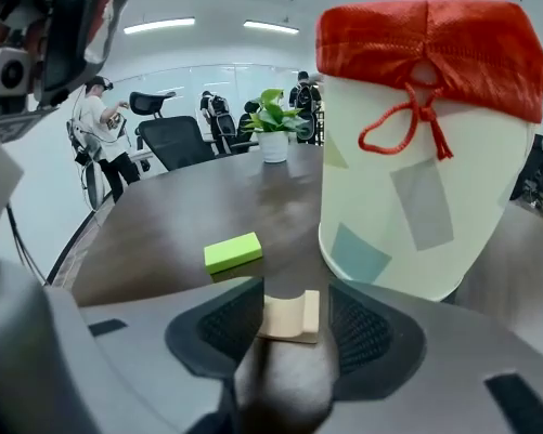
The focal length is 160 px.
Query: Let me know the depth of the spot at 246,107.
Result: From where the picture was taken, the spot at 246,107 is about 149.3cm away.
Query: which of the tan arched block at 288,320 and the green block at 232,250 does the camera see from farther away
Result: Between the tan arched block at 288,320 and the green block at 232,250, the greater distance from the camera belongs to the green block.
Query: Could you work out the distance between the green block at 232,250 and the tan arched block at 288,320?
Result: The tan arched block at 288,320 lies at a distance from the green block at 232,250 of about 9.5cm.
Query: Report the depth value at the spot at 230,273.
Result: The estimated depth of the spot at 230,273 from the camera is 17.0cm.
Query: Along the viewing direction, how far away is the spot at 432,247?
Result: From the viewpoint of this photo, the spot at 432,247 is 6.6cm away.
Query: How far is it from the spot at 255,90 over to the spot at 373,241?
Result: The estimated distance from the spot at 373,241 to the spot at 255,90 is 486.3cm.
